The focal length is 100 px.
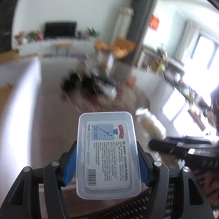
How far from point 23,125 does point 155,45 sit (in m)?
3.186

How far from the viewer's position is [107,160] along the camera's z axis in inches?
3.48

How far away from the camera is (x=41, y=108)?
268 mm

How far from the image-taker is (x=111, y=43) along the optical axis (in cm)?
261.3

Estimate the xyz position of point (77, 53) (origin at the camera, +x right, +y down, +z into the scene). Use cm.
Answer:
(-82.1, -147.4, 235.5)

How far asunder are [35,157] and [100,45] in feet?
7.584

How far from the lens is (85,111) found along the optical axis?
30.5 centimetres

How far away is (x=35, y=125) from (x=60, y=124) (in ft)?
0.231

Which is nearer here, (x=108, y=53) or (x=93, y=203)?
(x=93, y=203)

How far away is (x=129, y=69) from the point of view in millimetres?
730

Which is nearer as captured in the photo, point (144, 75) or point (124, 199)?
point (124, 199)

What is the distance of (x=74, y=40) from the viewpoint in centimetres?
207.5

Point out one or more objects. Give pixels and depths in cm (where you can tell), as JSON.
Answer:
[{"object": "brown tabletop", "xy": [54, 127], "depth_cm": 23.6}, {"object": "white open box", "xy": [17, 104], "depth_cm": 15.7}, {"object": "clear plastic floss-pick box", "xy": [108, 155]}]

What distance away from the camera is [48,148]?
0.193 metres

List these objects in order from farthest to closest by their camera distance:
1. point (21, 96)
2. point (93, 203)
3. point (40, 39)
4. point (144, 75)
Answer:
point (40, 39) > point (144, 75) > point (21, 96) > point (93, 203)

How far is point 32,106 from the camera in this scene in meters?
0.262

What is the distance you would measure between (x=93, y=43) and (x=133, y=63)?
4.010ft

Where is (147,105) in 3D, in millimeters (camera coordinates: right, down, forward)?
(165, -20, 429)
